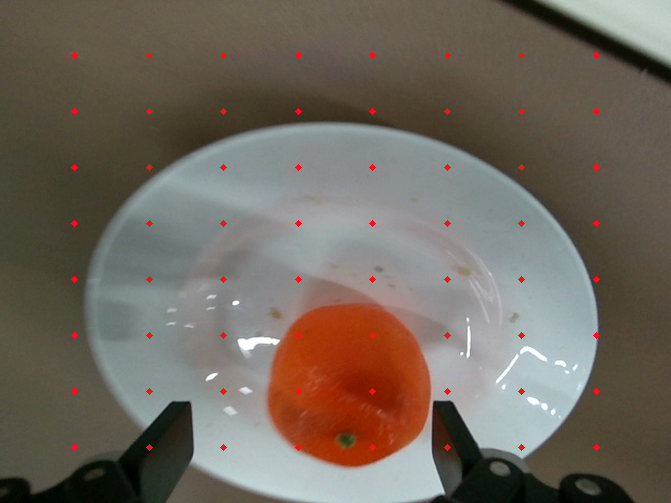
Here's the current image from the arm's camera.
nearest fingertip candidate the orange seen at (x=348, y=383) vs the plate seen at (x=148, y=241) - The orange.
